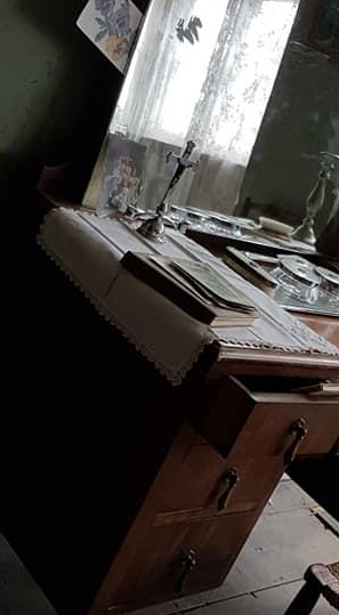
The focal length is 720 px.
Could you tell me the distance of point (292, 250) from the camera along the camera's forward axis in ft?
6.20

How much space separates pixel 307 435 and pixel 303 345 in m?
0.14

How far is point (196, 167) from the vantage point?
166 centimetres

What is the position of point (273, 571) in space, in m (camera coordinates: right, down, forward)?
(0.30, 0.75, 2.05)

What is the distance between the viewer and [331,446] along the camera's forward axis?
1.22 meters

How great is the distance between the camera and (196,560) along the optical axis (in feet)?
4.46

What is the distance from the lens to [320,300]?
5.38 ft

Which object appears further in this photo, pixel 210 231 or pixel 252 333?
pixel 210 231

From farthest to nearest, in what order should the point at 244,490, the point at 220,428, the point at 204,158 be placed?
the point at 204,158 > the point at 244,490 > the point at 220,428

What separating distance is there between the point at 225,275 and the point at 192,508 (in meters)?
0.41

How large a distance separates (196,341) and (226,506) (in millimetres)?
370

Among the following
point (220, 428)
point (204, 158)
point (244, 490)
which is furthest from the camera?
point (204, 158)

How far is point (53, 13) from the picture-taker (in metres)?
1.42

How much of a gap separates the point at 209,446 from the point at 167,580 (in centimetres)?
34

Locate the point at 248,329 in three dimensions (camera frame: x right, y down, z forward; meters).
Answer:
(0.12, 0.03, 1.13)

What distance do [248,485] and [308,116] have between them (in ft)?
3.31

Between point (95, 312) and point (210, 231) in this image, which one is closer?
point (95, 312)

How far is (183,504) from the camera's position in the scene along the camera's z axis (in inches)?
47.8

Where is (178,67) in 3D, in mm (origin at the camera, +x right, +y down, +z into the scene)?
(20, -508, 1544)

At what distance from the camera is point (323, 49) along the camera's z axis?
1779 mm

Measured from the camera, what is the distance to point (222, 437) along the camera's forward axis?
3.39 ft

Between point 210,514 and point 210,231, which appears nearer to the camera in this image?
point 210,514

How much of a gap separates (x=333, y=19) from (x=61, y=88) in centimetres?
73
